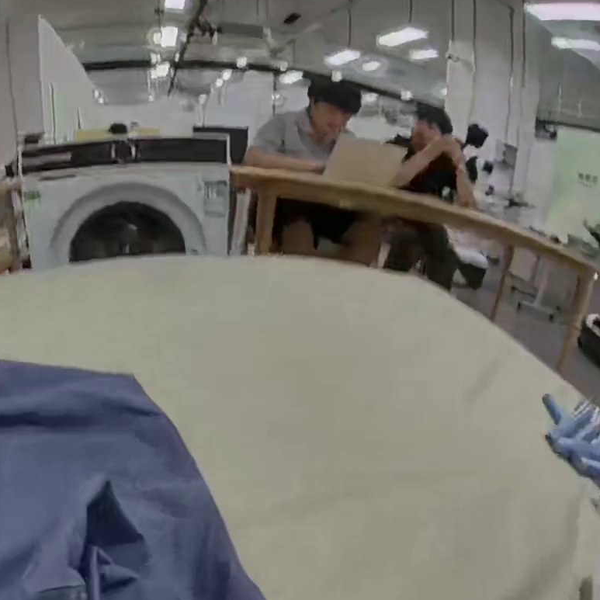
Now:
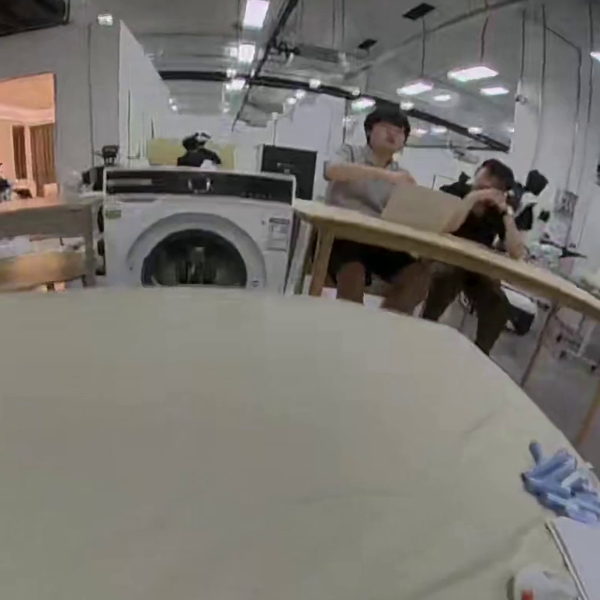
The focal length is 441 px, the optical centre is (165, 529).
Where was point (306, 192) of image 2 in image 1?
[241, 159]
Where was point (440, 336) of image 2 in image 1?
[413, 288]
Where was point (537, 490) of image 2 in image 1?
[568, 453]
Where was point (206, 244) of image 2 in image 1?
[138, 220]
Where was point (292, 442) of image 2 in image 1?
[268, 425]
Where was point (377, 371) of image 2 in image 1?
[355, 327]
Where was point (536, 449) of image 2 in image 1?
[551, 404]
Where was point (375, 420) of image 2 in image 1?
[369, 385]
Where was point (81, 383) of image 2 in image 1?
out of view
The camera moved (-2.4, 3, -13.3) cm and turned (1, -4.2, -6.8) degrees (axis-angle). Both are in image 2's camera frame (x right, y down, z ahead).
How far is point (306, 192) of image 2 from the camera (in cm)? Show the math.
Match in image 1: (241, 159)
Lens distortion: too large to triangulate
Estimated depth ≈ 582.8 cm
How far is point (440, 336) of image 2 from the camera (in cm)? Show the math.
Match in image 1: (413, 288)
Lens distortion: too large to triangulate
Estimated depth ≈ 79.5 cm
